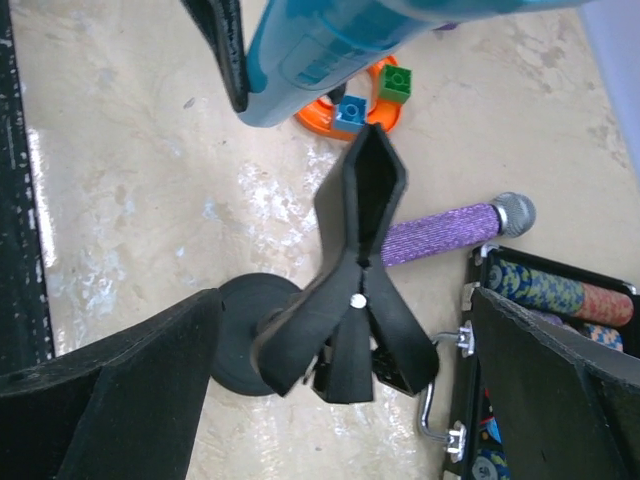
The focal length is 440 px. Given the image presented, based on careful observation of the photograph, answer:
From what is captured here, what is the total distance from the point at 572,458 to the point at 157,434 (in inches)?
3.47

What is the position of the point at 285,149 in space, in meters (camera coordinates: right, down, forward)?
(-0.035, -0.093, 0.453)

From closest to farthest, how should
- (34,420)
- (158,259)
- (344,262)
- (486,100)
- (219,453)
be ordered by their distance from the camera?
(34,420) → (344,262) → (219,453) → (158,259) → (486,100)

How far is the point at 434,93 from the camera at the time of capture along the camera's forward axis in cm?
51.5

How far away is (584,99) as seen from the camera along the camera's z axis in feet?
1.890

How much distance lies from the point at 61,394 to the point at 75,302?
0.349 meters

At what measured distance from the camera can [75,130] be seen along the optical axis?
409 millimetres

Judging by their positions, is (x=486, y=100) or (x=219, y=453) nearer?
(x=219, y=453)

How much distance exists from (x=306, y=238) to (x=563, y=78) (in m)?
0.436

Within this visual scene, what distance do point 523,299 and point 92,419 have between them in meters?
0.441

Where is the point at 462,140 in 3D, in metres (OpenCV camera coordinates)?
(0.171, -0.119, 0.509)

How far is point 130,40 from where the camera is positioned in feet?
1.450

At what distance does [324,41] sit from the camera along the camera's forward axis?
0.101m

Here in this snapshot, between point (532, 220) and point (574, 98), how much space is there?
240 mm

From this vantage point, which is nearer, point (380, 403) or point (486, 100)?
point (380, 403)

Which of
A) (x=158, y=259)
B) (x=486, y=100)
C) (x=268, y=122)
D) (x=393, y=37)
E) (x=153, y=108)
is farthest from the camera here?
(x=486, y=100)

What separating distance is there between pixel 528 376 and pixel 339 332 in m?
0.048

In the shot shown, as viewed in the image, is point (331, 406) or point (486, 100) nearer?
point (331, 406)

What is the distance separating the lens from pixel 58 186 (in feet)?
1.294

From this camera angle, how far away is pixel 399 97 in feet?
1.520

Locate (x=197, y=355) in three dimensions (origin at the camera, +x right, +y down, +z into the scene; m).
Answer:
(-0.034, 0.032, 0.122)

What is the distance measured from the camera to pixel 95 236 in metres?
0.392

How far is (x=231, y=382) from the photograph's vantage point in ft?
1.239
